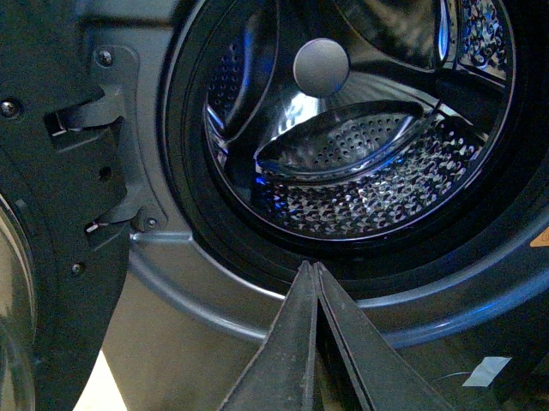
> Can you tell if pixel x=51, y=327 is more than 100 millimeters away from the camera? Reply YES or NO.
YES.
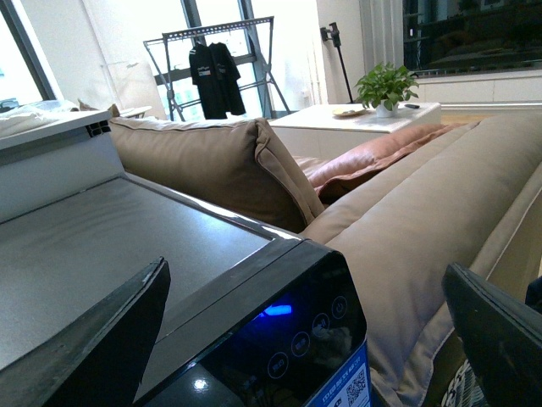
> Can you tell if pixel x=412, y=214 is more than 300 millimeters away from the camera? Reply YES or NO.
YES.
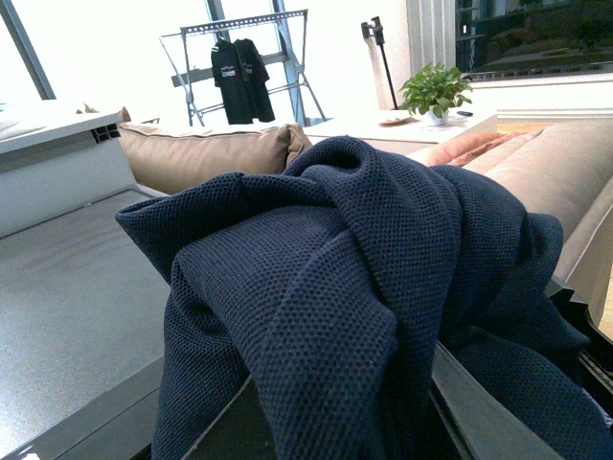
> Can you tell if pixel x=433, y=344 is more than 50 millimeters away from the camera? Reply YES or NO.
YES.
